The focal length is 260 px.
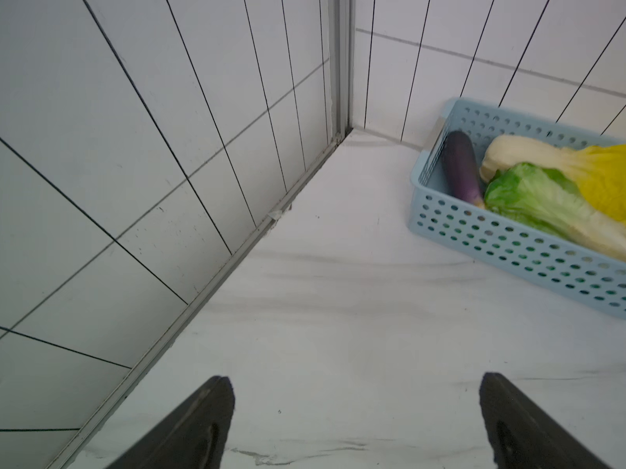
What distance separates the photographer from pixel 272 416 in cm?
24.7

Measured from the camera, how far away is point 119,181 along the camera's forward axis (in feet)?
0.89

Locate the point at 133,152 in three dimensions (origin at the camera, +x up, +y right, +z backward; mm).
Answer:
(74, -170, -272)

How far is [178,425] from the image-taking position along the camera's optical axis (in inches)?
2.90

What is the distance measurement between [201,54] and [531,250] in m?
0.41

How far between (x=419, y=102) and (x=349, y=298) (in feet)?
1.11

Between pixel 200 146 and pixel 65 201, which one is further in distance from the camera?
pixel 200 146

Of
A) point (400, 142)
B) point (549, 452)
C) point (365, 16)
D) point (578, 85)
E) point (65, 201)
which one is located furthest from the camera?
point (400, 142)

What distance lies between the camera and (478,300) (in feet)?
0.95

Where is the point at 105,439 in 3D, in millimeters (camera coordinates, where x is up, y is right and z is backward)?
(-166, -178, -249)

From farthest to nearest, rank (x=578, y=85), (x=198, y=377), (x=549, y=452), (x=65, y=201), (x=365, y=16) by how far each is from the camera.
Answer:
(x=365, y=16)
(x=578, y=85)
(x=198, y=377)
(x=65, y=201)
(x=549, y=452)

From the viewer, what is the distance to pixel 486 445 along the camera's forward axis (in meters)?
0.22

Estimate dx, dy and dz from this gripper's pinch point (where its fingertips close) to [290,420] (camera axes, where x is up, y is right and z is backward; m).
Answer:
(-0.109, -0.030, -0.149)

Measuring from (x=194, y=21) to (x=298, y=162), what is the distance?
0.25 meters

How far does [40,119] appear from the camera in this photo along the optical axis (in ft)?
0.69

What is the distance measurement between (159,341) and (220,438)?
29.4 cm

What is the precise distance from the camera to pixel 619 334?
25.5 cm

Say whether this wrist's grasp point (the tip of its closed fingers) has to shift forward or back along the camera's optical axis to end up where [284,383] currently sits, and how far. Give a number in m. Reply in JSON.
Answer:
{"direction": "forward", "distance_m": 0.166}

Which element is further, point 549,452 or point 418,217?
point 418,217

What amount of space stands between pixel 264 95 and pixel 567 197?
0.41m

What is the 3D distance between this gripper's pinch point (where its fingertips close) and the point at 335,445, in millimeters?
184

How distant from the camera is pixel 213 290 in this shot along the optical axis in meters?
0.36

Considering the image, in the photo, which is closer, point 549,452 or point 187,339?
point 549,452

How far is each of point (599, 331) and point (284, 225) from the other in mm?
389

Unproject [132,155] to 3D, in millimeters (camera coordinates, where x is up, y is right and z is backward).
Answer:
(72, -171, -273)

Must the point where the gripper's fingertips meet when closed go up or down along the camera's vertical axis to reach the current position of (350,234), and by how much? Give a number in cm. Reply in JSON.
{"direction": "up", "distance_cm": 5.0}

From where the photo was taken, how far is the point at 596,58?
280mm
